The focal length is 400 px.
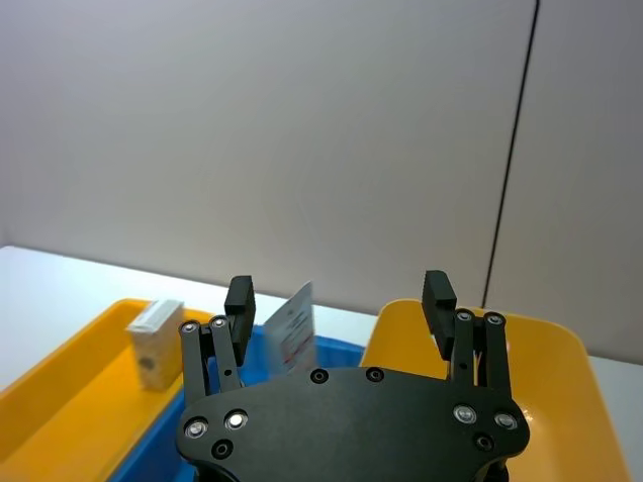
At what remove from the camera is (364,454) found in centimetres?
9.3

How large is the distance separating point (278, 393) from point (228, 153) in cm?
49.2

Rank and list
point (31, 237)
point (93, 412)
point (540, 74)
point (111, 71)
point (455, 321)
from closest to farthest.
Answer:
1. point (455, 321)
2. point (540, 74)
3. point (93, 412)
4. point (111, 71)
5. point (31, 237)

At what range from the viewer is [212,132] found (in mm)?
553

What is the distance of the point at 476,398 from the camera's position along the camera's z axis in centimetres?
10.8

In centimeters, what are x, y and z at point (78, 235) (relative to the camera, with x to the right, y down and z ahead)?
(-46.3, -1.0, 75.2)

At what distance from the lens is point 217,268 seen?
674mm

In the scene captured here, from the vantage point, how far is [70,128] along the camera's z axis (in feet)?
2.078

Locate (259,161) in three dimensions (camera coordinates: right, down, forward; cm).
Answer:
(-8.6, -11.1, 54.9)

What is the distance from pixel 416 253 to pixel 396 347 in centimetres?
15.0

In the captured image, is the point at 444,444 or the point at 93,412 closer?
the point at 444,444

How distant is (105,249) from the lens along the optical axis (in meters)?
0.744

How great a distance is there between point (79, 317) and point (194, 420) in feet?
2.029

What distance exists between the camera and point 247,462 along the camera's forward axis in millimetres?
92

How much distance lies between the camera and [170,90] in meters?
0.545

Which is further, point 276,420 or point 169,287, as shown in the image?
point 169,287

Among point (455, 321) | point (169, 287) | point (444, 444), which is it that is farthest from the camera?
point (169, 287)

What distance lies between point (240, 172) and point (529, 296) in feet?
1.399

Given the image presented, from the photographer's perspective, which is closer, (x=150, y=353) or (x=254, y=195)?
(x=150, y=353)

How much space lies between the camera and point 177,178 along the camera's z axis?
611mm

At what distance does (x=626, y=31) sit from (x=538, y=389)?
0.360 m

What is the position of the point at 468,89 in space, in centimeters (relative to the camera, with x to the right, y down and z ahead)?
(15.9, -16.4, 42.6)

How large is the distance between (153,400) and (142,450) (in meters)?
0.141
